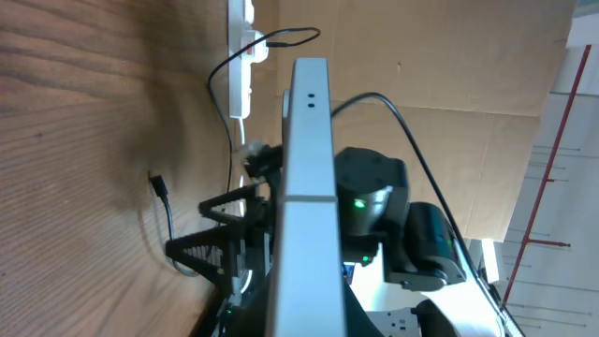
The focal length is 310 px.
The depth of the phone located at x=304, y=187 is 8.4 cm.
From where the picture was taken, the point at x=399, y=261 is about 28.5 cm away.
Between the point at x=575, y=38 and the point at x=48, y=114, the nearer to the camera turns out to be the point at x=48, y=114.
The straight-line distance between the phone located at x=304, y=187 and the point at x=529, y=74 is 101.4 cm.
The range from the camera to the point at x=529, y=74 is 83.3 cm.
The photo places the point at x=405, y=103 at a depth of 90.9 cm.
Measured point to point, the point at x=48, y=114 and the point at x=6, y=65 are 3.6 cm apart.
